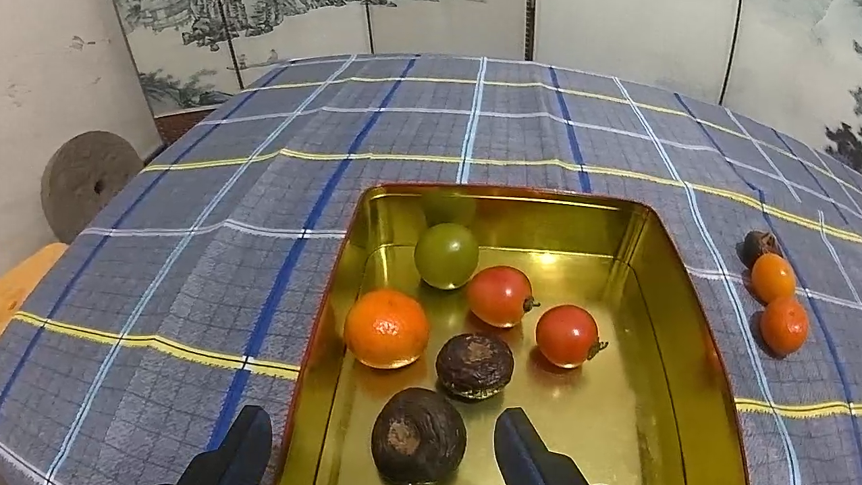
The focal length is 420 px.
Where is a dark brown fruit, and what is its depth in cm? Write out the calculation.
Pixel: (474, 366)
Edges: (436, 367), (513, 367)
Apparent size = 513 - 436 = 77 px
Real size ≈ 3.5 cm
Depth = focal length × real size / apparent size = 420 × 3.5 / 77 = 19.1 cm
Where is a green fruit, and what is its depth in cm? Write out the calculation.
Pixel: (445, 253)
Edges: (446, 223), (446, 289)
Apparent size = 289 - 223 = 66 px
Real size ≈ 3.6 cm
Depth = focal length × real size / apparent size = 420 × 3.6 / 66 = 22.9 cm
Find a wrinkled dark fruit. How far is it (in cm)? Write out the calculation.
Pixel: (418, 433)
Edges: (372, 436), (466, 436)
Apparent size = 466 - 372 = 94 px
Real size ≈ 3.8 cm
Depth = focal length × real size / apparent size = 420 × 3.8 / 94 = 17.0 cm
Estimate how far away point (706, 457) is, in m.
0.130
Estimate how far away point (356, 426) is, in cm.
18.8
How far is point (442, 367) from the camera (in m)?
0.185
